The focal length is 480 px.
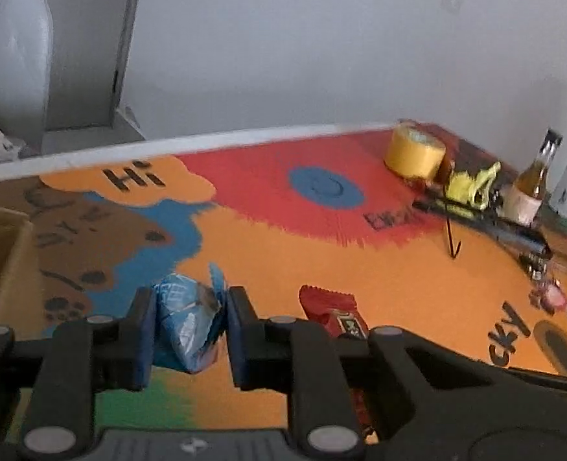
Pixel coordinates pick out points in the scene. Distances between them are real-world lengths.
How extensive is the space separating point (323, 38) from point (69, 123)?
51.14 inches

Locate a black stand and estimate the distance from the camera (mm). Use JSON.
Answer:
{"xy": [481, 224], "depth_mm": 584}

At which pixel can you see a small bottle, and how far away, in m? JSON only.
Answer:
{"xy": [533, 178], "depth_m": 0.612}

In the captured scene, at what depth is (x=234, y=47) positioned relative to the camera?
57.39 inches

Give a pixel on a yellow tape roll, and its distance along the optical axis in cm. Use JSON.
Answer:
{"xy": [417, 153], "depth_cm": 64.1}

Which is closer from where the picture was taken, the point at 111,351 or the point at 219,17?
the point at 111,351

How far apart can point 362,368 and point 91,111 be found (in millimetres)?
2174

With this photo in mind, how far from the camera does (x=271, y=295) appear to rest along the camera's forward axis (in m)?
0.375

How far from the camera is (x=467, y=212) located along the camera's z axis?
23.72 inches

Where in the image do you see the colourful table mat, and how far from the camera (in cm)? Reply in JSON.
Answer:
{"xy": [327, 256], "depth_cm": 44.3}

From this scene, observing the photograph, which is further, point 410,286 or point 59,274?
point 410,286

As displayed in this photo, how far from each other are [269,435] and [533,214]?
0.670 m

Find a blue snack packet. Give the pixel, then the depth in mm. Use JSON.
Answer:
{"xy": [187, 320], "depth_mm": 137}

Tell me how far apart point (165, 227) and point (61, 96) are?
1.772 metres

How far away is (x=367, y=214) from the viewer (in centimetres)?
53.5

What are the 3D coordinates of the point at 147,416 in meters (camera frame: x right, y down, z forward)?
(-0.072, 0.107, 0.251)

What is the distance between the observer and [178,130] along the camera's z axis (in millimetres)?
1758

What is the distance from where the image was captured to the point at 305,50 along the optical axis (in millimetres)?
1269

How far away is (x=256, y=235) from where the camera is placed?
1.427ft

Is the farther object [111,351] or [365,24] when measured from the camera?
[365,24]

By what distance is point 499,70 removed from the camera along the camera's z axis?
0.910 m

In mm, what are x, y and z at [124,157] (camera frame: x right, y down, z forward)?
(-163, -75, 473)
